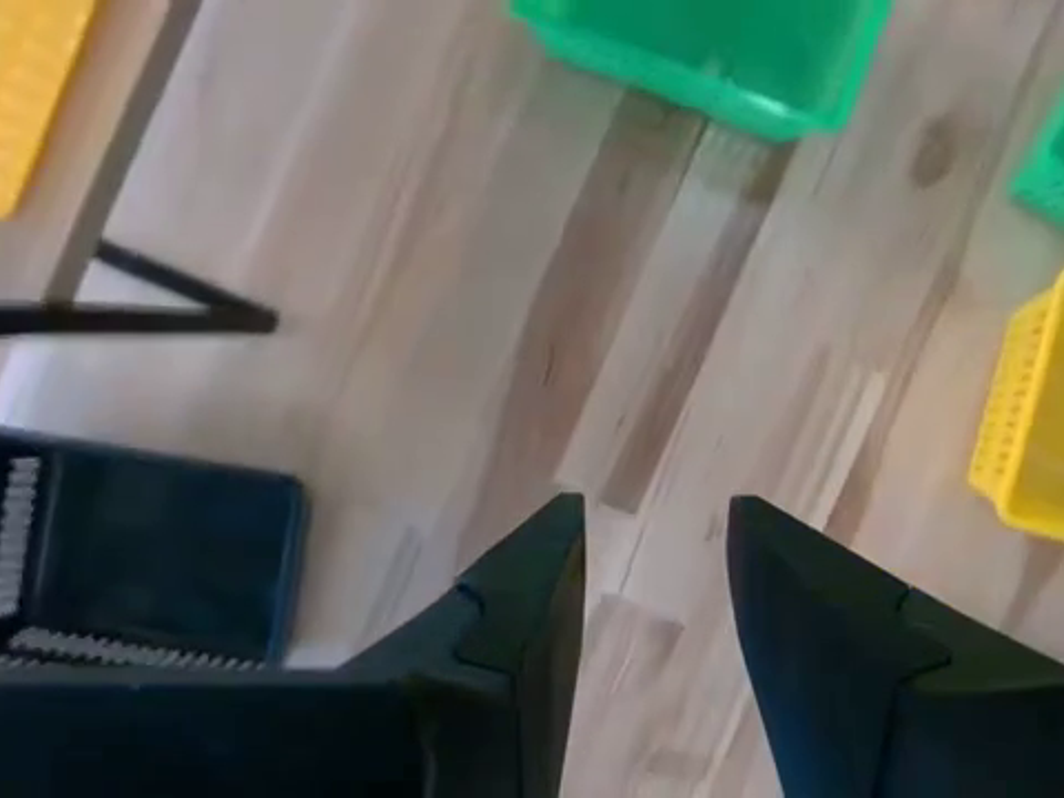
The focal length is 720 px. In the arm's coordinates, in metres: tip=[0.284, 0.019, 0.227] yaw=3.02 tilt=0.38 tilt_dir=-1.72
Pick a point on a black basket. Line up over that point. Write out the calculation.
Black basket: at (107, 555)
Spot straight below the gripper: (621, 457)
Offset right in the picture: about -0.252 m
Offset up in the picture: about -0.046 m
Picture right, in the arm's axes = (cos(yaw), sin(yaw)) = (cos(3.02), sin(3.02)) = (-0.993, 0.121)
Picture up, in the arm's axes = (-sin(yaw), cos(yaw)) = (-0.121, -0.993)
Move = offset right * picture right + offset up * picture up = -0.252 * (-0.993, 0.121) + (-0.046) * (-0.121, -0.993) = (0.256, 0.015) m
Target = tip + move = (0.284, 0.019) + (0.256, 0.015) = (0.540, 0.034) m
Distance to move = sqrt(0.256^2 + 0.015^2) = 0.256 m
Lined up to begin with (within 0.02 m)? 0.256 >= 0.02, so no
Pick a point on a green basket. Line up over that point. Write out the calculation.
Green basket: at (759, 63)
Spot straight below the gripper: (621, 457)
Offset right in the picture: about 0.069 m
Offset up in the picture: about 0.195 m
Picture right, in the arm's axes = (cos(yaw), sin(yaw)) = (cos(3.02), sin(3.02)) = (-0.993, 0.121)
Picture up, in the arm's axes = (-sin(yaw), cos(yaw)) = (-0.121, -0.993)
Move = offset right * picture right + offset up * picture up = 0.069 * (-0.993, 0.121) + 0.195 * (-0.121, -0.993) = (-0.092, -0.185) m
Target = tip + move = (0.284, 0.019) + (-0.092, -0.185) = (0.192, -0.166) m
Distance to move = sqrt((-0.092)^2 + (-0.185)^2) = 0.207 m
Lined up to begin with (within 0.02 m)? 0.207 >= 0.02, so no
